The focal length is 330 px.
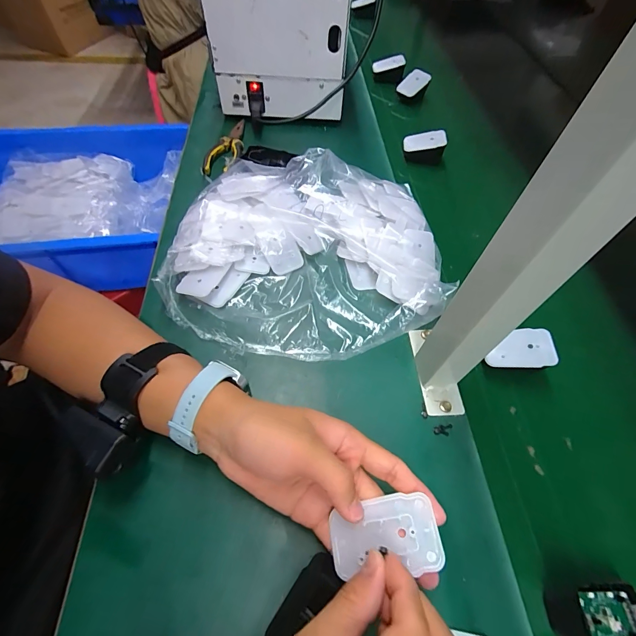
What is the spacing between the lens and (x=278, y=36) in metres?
0.508

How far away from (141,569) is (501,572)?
0.287 meters

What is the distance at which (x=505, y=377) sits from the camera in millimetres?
364

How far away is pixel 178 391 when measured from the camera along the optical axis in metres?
0.279

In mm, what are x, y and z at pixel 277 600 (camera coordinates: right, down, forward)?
(-30, 215, 256)

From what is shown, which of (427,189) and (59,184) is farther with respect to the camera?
(59,184)

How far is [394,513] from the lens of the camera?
0.727 feet

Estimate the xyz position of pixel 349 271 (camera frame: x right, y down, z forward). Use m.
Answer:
(0.041, -0.061, 0.432)

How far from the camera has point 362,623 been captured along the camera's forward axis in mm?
174

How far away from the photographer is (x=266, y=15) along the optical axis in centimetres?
48.6

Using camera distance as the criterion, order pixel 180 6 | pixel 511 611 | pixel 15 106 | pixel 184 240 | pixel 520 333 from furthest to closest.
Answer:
pixel 15 106, pixel 180 6, pixel 184 240, pixel 520 333, pixel 511 611

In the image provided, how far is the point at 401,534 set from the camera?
0.713 ft

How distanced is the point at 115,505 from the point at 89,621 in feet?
0.239

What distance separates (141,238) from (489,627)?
688 mm

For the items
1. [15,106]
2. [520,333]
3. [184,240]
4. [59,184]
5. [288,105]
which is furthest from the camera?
[15,106]

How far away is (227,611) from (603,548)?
32.5cm

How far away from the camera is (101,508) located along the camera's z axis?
28.4cm

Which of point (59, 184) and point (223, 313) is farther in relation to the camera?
point (59, 184)

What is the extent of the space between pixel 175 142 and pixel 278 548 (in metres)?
0.887

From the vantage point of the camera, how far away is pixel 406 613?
0.161 meters

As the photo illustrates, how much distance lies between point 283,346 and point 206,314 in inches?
3.75

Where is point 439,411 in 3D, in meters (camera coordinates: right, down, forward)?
(0.124, 0.095, 0.336)
